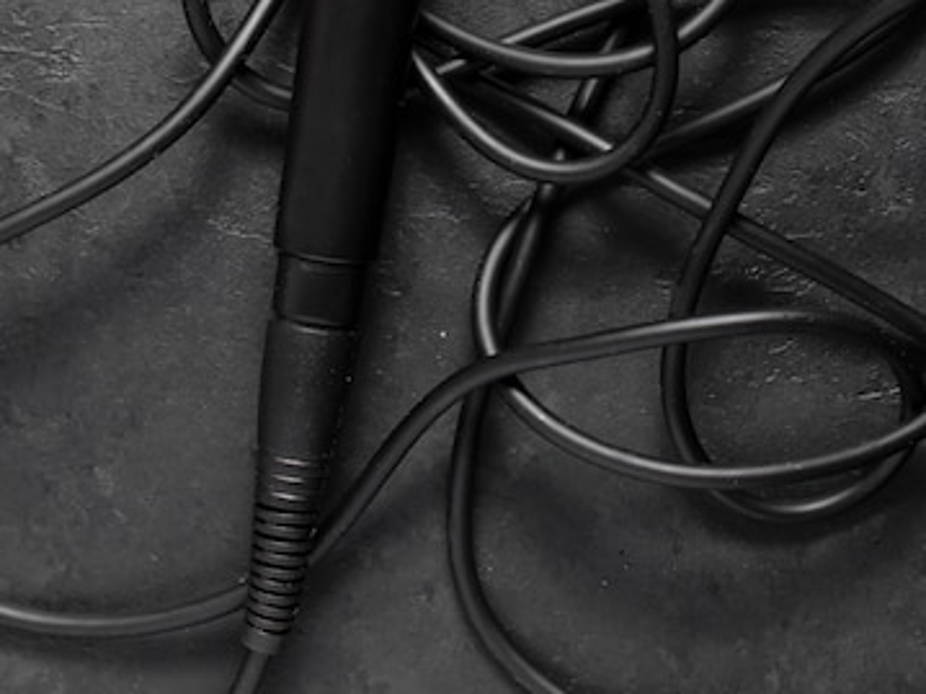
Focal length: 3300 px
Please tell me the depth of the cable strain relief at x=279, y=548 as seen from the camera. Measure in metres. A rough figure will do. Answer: Roughly 0.72 m.
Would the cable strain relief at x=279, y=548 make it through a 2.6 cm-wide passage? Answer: Yes.
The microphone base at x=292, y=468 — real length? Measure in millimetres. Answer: Roughly 73 mm.
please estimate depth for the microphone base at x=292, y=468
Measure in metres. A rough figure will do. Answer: Roughly 0.72 m.
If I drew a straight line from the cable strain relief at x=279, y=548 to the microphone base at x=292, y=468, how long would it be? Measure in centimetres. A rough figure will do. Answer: Roughly 2 cm.
